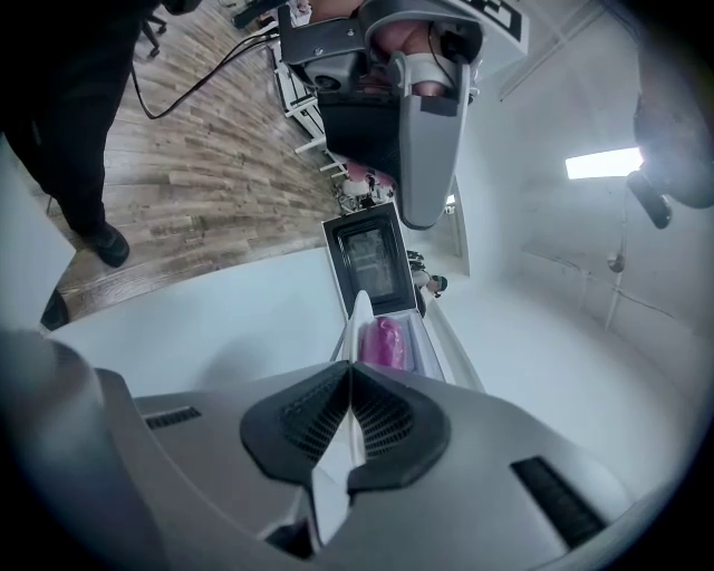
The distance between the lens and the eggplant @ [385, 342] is 0.145 m.
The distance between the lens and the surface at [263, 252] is 1.294 m.
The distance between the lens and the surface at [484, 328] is 1.517 m.
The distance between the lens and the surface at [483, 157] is 1.784 m.
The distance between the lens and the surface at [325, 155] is 3.566 m.
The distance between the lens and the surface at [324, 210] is 2.925 m.
